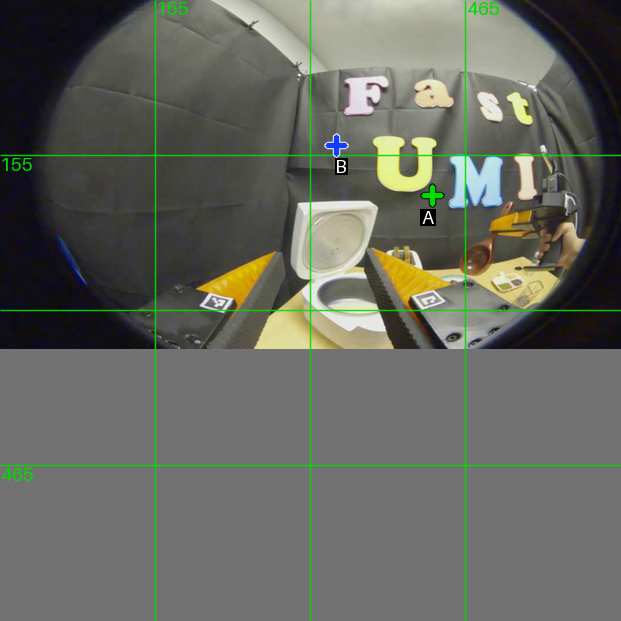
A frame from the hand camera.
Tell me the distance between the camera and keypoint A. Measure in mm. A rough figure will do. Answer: Around 834 mm.
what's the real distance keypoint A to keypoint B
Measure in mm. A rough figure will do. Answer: It comes to 657 mm.
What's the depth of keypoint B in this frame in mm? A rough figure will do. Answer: Estimated at 1116 mm.
